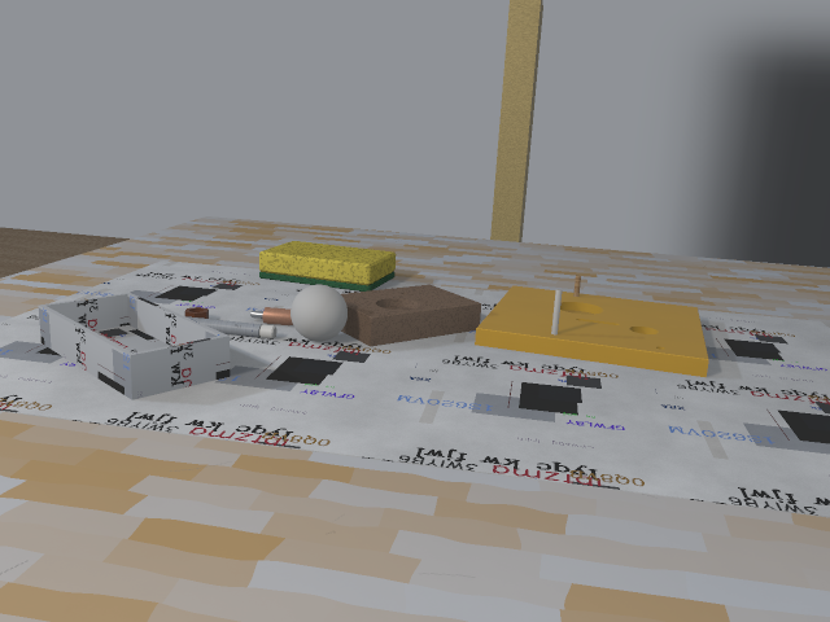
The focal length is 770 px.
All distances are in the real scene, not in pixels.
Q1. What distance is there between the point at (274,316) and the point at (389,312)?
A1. 9.0 centimetres.

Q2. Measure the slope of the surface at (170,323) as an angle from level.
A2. 90°.

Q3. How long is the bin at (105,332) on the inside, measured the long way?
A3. 12.1 centimetres.

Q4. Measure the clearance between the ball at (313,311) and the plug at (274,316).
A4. 1.6 centimetres.

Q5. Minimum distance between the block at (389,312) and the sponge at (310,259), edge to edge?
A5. 6.9 centimetres.

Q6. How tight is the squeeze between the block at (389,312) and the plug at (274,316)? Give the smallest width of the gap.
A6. 1.9 centimetres.

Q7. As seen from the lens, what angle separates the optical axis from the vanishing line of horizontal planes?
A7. 15°.

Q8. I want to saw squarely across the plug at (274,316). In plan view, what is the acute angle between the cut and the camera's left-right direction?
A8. 83°.

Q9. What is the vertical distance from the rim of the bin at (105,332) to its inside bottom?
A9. 2.3 centimetres.

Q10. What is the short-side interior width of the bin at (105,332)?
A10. 5.6 centimetres.

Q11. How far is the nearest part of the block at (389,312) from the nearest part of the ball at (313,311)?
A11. 0.5 centimetres.

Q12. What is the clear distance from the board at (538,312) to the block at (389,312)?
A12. 0.5 centimetres.

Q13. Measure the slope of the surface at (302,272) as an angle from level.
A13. 88°.

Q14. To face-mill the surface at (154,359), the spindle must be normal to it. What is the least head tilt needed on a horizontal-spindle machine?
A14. 0°.

